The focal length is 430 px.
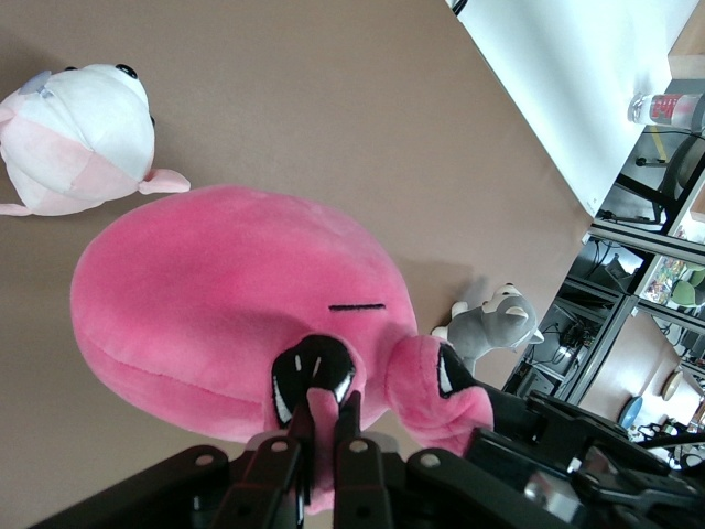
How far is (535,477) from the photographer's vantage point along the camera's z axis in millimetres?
218

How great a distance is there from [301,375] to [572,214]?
1096mm

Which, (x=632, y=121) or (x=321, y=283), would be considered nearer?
(x=321, y=283)

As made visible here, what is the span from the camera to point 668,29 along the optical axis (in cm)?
105.0

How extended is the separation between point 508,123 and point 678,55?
0.659 m

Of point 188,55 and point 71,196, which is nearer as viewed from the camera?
point 71,196

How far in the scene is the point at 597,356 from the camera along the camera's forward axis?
151.8 cm

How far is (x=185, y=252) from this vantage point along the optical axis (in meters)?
0.196

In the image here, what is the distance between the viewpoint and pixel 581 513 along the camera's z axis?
206mm

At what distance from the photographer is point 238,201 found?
0.696 feet

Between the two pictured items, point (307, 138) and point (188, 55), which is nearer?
point (188, 55)

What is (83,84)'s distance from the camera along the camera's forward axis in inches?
11.94

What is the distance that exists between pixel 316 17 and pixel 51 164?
374mm

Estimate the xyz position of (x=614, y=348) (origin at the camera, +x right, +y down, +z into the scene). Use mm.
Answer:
(938, 289, 1539)

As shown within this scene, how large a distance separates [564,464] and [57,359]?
1.687ft

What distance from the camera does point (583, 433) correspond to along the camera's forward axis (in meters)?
0.269

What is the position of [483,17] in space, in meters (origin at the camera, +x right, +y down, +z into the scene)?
(0.208, -0.413, 0.693)

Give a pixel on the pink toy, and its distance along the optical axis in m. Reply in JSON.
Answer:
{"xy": [220, 298], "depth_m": 0.190}
